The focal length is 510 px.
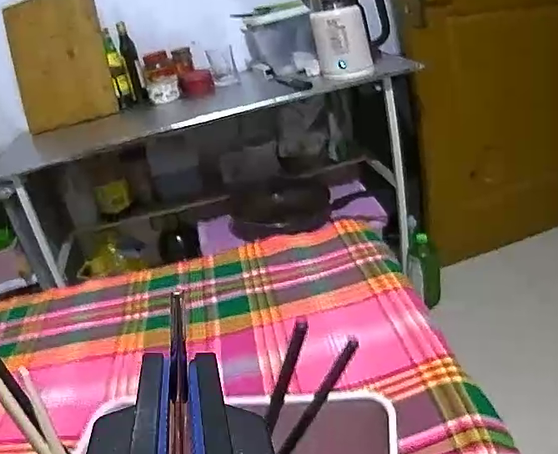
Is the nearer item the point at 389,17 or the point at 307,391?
the point at 307,391

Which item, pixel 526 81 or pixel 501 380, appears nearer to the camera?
pixel 501 380

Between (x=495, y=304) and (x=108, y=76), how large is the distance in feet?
4.54

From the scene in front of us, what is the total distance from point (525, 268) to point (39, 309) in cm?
155.3

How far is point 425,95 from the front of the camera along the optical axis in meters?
1.42

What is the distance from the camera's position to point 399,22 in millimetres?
1362

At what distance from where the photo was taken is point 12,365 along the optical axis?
0.50m

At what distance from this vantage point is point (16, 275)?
4.141ft

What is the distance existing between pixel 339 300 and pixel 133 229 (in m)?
1.27

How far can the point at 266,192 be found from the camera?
1.52 m

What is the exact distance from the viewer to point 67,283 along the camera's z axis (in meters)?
1.37

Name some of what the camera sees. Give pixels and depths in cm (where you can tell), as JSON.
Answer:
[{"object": "pink holder", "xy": [362, 420], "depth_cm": 22.9}, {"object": "thin dark chopstick", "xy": [177, 328]}]

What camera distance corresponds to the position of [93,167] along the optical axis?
151.4 centimetres

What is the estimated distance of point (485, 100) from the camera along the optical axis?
1.48 metres

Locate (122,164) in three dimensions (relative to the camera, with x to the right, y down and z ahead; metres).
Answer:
(-0.485, -0.197, 1.546)

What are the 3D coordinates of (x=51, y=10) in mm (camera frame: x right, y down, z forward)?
(-673, -682, 1377)

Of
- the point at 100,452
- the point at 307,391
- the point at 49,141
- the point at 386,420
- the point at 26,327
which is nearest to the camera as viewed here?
the point at 100,452

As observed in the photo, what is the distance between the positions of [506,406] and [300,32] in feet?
3.74
